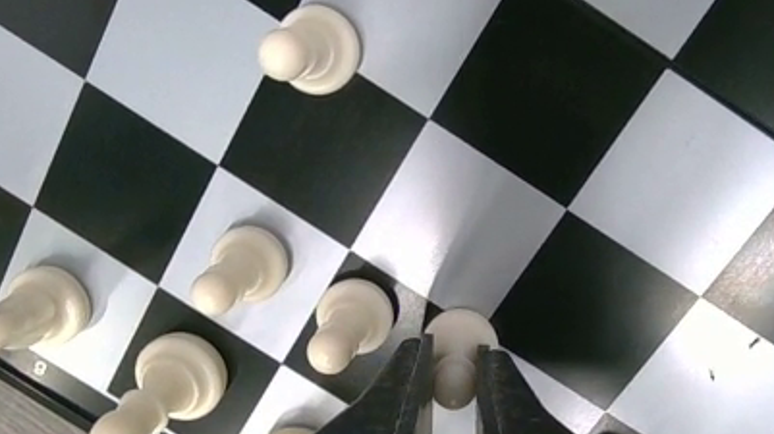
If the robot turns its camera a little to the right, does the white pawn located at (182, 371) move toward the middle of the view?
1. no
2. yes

1

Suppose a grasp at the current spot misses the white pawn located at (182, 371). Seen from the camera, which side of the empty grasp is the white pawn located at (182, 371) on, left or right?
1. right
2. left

2

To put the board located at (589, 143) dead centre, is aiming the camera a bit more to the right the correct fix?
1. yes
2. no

1

